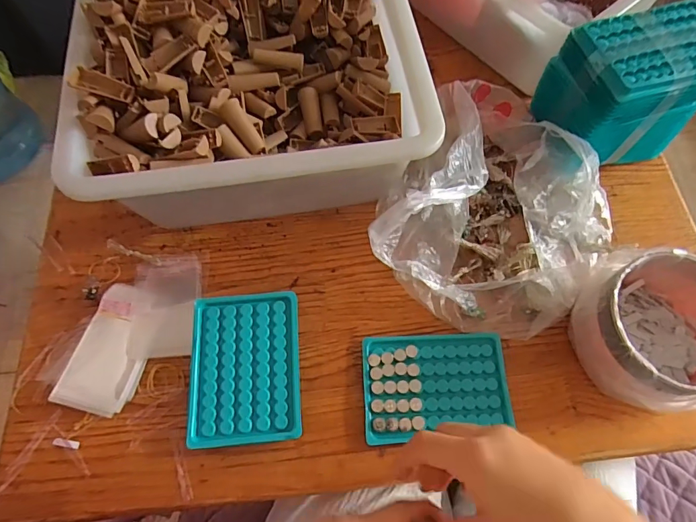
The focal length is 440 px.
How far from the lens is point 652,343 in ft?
1.255

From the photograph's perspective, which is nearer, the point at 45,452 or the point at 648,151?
the point at 45,452

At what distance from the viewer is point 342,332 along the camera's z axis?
0.426 m

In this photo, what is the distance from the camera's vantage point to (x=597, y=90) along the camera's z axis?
1.265ft

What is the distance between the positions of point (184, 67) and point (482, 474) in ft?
1.352

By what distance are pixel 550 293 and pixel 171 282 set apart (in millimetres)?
370

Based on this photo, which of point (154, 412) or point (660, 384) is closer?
point (660, 384)

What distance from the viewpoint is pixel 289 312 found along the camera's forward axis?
16.35 inches

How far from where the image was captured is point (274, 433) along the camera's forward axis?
37.6 centimetres

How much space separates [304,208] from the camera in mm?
474

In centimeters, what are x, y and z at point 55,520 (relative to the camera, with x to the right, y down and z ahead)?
(-24.2, 21.6, 37.1)

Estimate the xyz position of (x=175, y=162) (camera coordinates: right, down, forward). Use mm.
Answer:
(-144, -83, 369)

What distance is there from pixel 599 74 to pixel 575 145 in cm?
6.4

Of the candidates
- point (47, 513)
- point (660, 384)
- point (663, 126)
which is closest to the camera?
point (660, 384)

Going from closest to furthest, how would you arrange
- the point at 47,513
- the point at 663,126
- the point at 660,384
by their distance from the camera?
the point at 660,384 < the point at 47,513 < the point at 663,126

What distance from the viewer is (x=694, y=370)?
0.363 metres

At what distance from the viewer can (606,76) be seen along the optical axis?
1.233 feet

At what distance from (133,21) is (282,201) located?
207 millimetres

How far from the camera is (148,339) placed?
419 mm

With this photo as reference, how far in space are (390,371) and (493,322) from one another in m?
0.110

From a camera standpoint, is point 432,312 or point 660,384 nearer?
point 660,384

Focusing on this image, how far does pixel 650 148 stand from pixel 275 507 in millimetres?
556

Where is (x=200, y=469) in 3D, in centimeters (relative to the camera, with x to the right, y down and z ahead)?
(-12.7, 17.9, 38.0)
